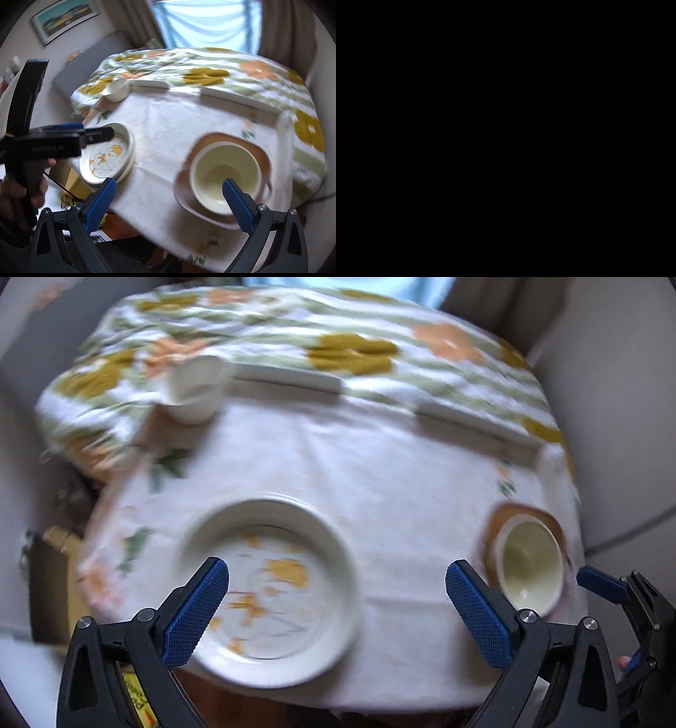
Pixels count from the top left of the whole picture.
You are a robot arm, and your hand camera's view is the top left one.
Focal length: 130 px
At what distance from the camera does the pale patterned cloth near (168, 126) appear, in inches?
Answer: 12.8 in
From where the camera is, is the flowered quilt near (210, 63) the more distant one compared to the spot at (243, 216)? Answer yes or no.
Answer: Yes
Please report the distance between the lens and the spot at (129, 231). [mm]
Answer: 834 mm
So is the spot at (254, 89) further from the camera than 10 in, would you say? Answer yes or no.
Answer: Yes
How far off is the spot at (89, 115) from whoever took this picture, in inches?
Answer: 16.8 in
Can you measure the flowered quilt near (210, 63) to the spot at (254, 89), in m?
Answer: 0.390 m
